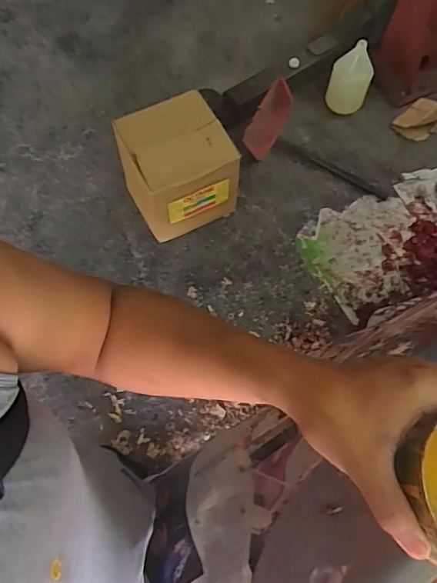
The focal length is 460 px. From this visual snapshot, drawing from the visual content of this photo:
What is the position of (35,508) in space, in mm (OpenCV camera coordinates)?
(-118, 140, 295)

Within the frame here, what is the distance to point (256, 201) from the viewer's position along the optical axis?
1.724 meters

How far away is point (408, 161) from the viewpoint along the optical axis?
5.876 feet

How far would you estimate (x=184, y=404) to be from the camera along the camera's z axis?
1446mm

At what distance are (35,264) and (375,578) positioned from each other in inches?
14.06

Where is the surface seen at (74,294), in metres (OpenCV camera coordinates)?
(-0.127, 0.002, 0.403)

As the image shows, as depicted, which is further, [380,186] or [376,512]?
[380,186]

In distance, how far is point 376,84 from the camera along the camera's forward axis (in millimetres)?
1975

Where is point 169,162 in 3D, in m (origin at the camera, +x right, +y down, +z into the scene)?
(-0.153, -0.405, 1.434)

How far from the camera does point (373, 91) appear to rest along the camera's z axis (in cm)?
192.8

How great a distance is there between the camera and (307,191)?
1736mm

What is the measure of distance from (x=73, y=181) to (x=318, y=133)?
3.224 feet

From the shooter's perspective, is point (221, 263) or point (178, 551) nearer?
point (178, 551)

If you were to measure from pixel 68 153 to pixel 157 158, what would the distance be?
62.2 cm

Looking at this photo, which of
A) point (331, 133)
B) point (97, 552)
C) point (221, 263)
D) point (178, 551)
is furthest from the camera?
point (331, 133)

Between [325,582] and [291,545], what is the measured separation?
0.049m

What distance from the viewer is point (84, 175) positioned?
178.9 centimetres

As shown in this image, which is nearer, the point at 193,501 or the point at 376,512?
the point at 376,512

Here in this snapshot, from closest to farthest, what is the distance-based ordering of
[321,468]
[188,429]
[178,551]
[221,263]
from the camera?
1. [321,468]
2. [178,551]
3. [188,429]
4. [221,263]

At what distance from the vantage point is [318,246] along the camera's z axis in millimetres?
1665

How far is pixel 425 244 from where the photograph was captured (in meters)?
1.656

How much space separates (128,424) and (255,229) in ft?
2.666

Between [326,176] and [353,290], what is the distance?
1.558 ft
